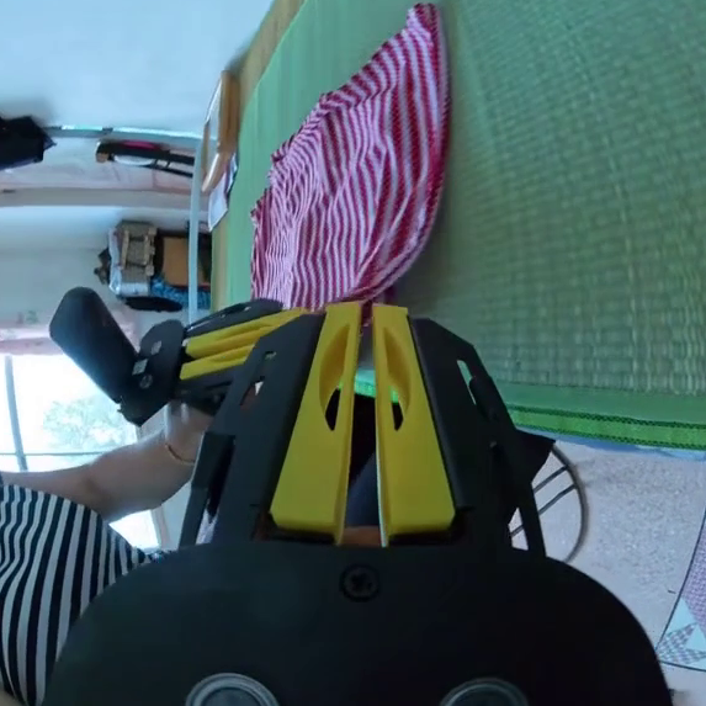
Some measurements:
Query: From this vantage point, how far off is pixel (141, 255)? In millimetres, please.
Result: Somewhere near 2555 mm.
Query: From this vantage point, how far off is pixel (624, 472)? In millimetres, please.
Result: Somewhere near 634 mm.
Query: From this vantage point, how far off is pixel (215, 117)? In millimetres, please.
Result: Somewhere near 1140 mm.
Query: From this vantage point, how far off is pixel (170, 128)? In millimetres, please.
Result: Somewhere near 1358 mm.
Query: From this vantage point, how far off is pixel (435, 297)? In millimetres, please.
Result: Somewhere near 295 mm.
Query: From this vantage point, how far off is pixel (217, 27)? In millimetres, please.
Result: Somewhere near 785 mm.
